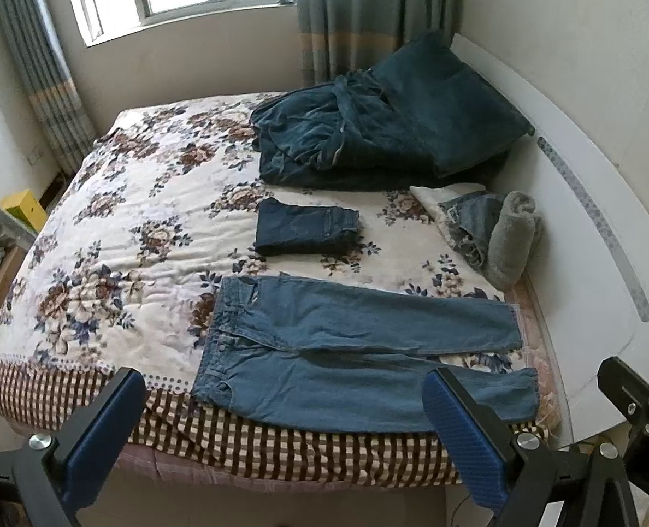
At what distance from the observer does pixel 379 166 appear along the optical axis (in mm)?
1150

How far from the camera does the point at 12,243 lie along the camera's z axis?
51.50 inches

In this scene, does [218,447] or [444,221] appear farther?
[444,221]

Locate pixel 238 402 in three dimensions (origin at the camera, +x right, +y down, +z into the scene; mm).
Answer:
(-189, 315, 691)

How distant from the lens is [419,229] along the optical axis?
3.566 feet

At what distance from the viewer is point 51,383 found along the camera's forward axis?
0.65 m

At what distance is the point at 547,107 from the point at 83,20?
2590 millimetres

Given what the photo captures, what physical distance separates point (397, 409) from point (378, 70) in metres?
1.36

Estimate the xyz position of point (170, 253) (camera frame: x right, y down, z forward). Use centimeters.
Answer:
(-48.2, -3.5, 97.0)

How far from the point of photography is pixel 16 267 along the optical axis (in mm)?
1293

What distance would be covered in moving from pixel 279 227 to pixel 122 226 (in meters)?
0.58

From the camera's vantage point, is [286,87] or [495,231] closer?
[495,231]

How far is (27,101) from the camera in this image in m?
1.47

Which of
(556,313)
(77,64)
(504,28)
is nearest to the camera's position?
(556,313)

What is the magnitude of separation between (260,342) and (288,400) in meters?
0.17

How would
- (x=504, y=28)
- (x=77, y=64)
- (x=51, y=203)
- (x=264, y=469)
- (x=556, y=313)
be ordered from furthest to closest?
(x=51, y=203), (x=77, y=64), (x=504, y=28), (x=556, y=313), (x=264, y=469)

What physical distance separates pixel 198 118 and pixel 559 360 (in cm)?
184.9

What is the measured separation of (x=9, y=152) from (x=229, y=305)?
2111 mm

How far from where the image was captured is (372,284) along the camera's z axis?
941mm

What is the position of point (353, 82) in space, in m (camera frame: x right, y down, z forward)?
(0.149, -0.807, 1.341)

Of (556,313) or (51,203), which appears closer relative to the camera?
(556,313)

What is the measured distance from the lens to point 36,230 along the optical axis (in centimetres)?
150.9

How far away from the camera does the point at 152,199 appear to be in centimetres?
112.9
